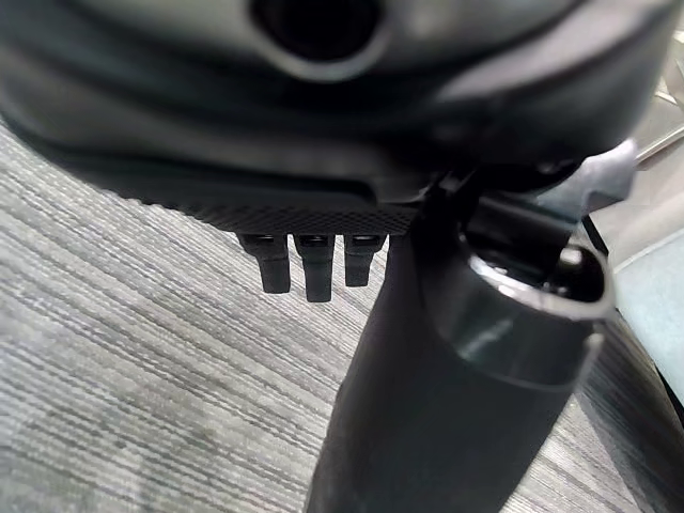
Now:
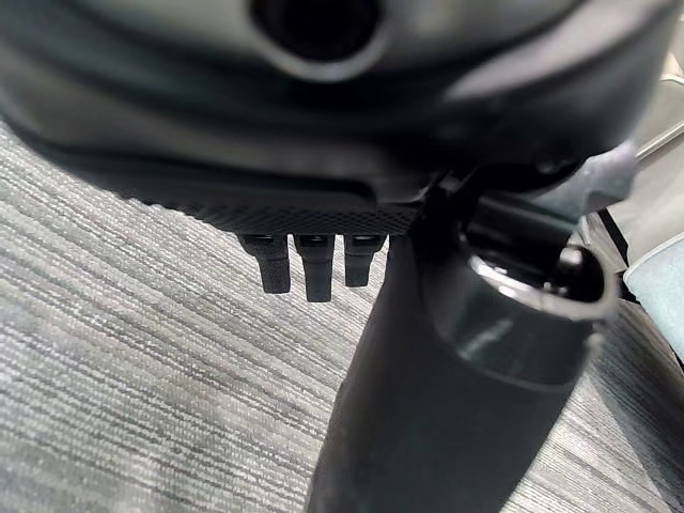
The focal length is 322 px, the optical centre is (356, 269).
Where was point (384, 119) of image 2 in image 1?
on the gripper
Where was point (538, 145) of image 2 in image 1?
on the gripper
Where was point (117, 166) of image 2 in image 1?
on the gripper
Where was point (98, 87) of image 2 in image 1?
on the gripper
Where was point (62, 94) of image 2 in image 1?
on the gripper
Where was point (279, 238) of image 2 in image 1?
on the gripper
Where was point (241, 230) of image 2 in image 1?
on the gripper
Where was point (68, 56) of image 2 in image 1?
on the gripper
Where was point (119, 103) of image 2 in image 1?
on the gripper
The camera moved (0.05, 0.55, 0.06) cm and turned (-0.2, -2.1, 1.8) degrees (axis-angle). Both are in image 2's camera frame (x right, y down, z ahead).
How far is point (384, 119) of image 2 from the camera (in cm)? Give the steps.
In image 1: it moves with the camera, so can't triangulate
Depth by eye: about 4.9 cm
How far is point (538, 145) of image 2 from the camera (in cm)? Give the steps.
In image 1: it moves with the camera, so can't triangulate
Depth by eye: about 5.2 cm
